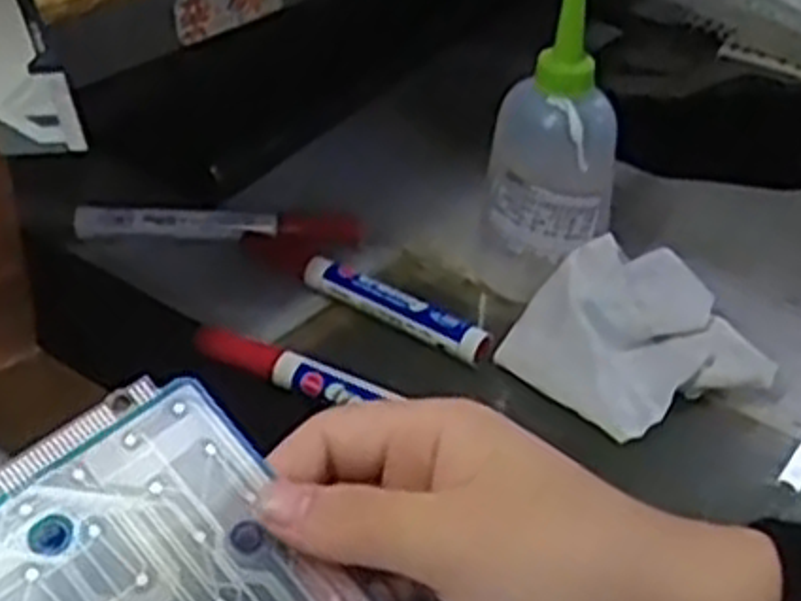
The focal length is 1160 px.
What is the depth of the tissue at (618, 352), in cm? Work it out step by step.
Endpoints: (571, 252), (767, 388)
Real size ≈ 10.9 cm
Size in pixels = √((767 − 571)² + (388 − 252)²) = 239 px
Distance from the camera = focal length × real size / size in pixels = 1160 × 10.9 / 239 = 52.9 cm
